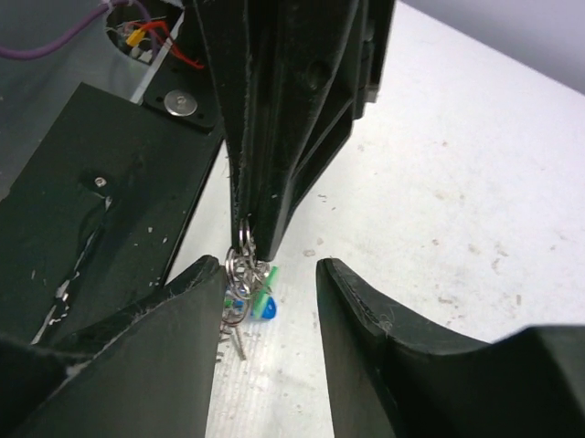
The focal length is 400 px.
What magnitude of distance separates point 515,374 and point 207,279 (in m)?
0.095

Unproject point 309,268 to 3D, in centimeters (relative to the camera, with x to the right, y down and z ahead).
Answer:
(1.5, 4.5, 35.8)

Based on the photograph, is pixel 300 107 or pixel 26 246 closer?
pixel 300 107

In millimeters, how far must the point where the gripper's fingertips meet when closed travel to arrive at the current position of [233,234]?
23

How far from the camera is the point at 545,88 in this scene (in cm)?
61.1

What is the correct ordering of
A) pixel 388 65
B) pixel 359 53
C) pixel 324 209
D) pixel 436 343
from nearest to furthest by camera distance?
pixel 436 343 → pixel 359 53 → pixel 324 209 → pixel 388 65

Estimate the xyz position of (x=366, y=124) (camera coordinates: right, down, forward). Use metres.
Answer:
(0.083, -0.107, 0.453)

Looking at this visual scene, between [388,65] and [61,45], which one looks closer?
[61,45]

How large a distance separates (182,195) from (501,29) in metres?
0.573

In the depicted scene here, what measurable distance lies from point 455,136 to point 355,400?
474 mm

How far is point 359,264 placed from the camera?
0.377 m

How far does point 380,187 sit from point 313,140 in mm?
270

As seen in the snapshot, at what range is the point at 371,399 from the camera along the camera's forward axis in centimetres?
7.2

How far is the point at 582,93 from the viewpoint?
682 millimetres

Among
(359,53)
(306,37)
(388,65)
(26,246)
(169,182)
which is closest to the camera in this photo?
(306,37)

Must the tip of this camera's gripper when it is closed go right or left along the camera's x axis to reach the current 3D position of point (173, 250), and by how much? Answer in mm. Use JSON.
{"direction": "left", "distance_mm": 89}

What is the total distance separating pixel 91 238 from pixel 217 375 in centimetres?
14.3

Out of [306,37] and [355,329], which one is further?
[306,37]

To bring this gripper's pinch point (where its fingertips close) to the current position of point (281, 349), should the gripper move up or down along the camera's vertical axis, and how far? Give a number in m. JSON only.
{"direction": "down", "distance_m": 0.088}

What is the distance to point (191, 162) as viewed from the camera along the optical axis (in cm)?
35.9

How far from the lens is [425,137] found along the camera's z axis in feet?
1.568

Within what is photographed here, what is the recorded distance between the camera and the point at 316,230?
376 mm

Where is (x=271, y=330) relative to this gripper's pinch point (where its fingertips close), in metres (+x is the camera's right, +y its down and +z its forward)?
(-0.008, 0.073, 0.175)

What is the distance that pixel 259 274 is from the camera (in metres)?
0.165

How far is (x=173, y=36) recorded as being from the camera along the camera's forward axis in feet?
1.328

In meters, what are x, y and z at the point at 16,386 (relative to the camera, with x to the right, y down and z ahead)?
(-0.027, 0.016, 0.037)

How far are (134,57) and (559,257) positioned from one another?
20.42 inches
